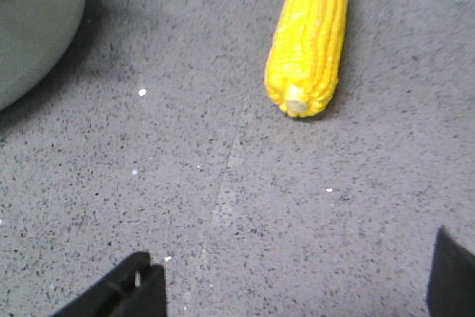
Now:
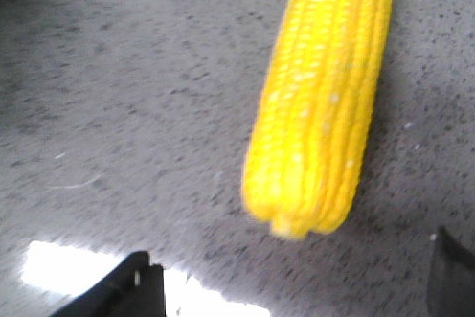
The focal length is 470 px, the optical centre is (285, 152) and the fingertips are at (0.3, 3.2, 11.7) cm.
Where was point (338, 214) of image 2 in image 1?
[325, 84]
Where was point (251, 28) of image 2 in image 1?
[264, 24]
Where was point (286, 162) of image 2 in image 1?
[292, 51]
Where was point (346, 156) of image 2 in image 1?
[327, 53]
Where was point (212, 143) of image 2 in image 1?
[242, 81]
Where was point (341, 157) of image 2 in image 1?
[324, 53]
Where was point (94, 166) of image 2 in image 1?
[165, 96]
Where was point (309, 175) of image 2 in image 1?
[306, 57]
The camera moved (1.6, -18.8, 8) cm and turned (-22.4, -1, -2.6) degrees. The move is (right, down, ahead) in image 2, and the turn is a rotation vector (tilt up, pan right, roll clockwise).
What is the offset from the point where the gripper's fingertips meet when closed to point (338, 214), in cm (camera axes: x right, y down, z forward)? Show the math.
Same point in image 1: (325, 84)
Lens distortion: small
Without the rotation = (325, 84) rotated by (22.4, 1, 2.6) degrees = (348, -124)
Disparity in y = -124 - 214 = -338 px
Pixels from centre = -124 - 152 = -276 px
Depth = (focal length * move down - pixels from centre * move ahead) / disparity = (470 * (-18.8) - (-276) * 8) / (-338) = (-8836 - (-2208)) / (-338) = -6628 / (-338) = 19.6 cm
Right of the camera = (x - centre x) * depth / focal length = (338 - 285) * 19.6 / 470 = 2.2 cm
Down from the camera = (y - centre y) * depth / focal length = (214 - 152) * 19.6 / 470 = 2.6 cm
From the fingertips = (right, down, depth) - fingertips = (2.2, 2.6, 19.6) - (0.3, 3.2, 11.7) = (1.9, -0.6, 7.9) cm
Between the fingers? no
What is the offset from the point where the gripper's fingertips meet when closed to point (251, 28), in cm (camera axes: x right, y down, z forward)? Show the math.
Same point in image 1: (264, 24)
Lens distortion: small
Without the rotation = (264, 24) rotated by (22.4, 1, 2.6) degrees = (281, -211)
Disparity in y = -211 - 28 = -239 px
Pixels from centre = -211 - 152 = -363 px
Depth = (focal length * move down - pixels from centre * move ahead) / disparity = (470 * (-18.8) - (-363) * 8) / (-239) = (-8836 - (-2904)) / (-239) = -5932 / (-239) = 24.8 cm
Right of the camera = (x - centre x) * depth / focal length = (251 - 285) * 24.8 / 470 = -1.8 cm
Down from the camera = (y - centre y) * depth / focal length = (28 - 152) * 24.8 / 470 = -6.5 cm
From the fingertips = (right, down, depth) - fingertips = (-1.8, -6.5, 24.8) - (0.3, 3.2, 11.7) = (-2.1, -9.7, 13.1) cm
Between the fingers? no
